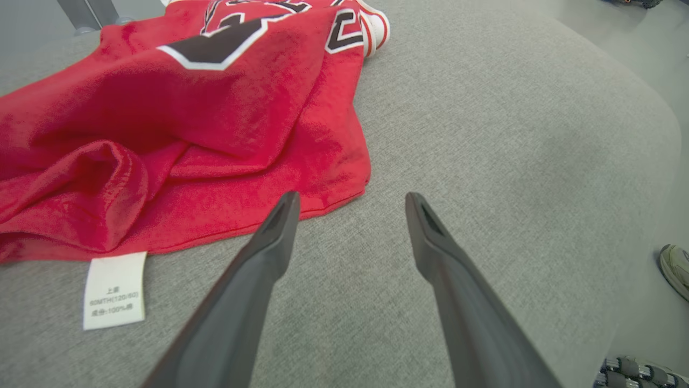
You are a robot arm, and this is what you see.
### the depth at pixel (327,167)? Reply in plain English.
About 15.2 cm.

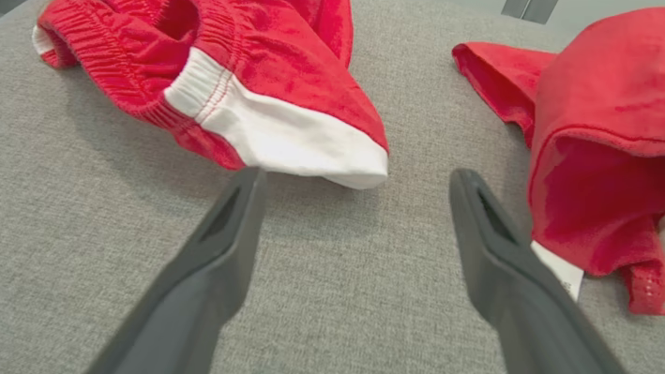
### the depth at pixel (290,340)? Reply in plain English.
About 17.4 cm.

